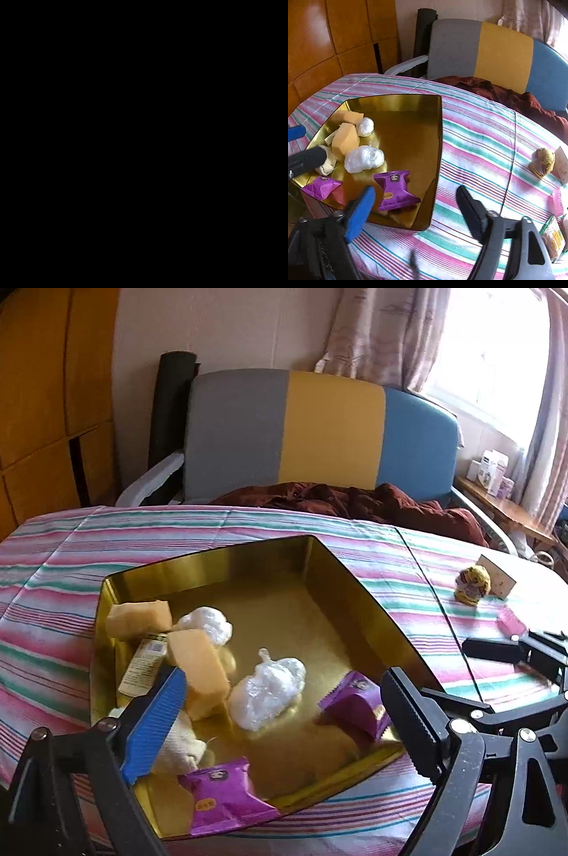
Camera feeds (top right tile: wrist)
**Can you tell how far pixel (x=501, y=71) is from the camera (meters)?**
About 0.701 meters from the camera.

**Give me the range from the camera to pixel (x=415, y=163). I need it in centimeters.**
Close to 23.8 centimeters.

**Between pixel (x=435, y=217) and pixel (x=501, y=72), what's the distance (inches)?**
approx 36.2 inches

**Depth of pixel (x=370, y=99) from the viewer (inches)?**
That's 12.8 inches.

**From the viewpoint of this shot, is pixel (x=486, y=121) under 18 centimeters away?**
no

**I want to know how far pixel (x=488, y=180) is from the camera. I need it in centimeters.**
21.4 centimeters or so.

